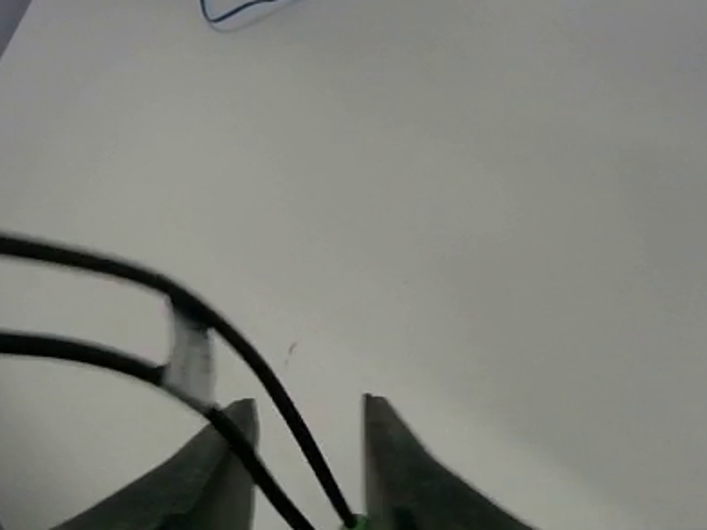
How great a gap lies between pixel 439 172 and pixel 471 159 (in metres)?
0.015

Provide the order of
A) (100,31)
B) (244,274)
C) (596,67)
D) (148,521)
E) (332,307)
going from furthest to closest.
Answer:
(100,31)
(244,274)
(332,307)
(596,67)
(148,521)

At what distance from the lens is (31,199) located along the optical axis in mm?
496

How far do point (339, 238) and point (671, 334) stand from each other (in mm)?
149

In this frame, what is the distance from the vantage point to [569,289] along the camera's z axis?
10.25 inches

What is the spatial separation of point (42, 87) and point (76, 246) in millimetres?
162

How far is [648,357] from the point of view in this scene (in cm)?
23.7

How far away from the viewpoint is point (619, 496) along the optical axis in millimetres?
227

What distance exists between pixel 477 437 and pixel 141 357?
0.199 metres

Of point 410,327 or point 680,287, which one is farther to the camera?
point 410,327

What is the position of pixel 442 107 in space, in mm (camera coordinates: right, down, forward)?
(39, -69, 320)

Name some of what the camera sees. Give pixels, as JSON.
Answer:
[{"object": "thin black cable", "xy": [24, 255]}]

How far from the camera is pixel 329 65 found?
369 millimetres

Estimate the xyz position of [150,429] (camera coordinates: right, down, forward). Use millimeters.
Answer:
(-104, 85, 358)

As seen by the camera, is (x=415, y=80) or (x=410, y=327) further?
(x=415, y=80)

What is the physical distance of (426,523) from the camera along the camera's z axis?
7.9 centimetres

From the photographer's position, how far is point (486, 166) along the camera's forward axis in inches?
11.73

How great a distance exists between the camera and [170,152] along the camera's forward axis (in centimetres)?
42.2
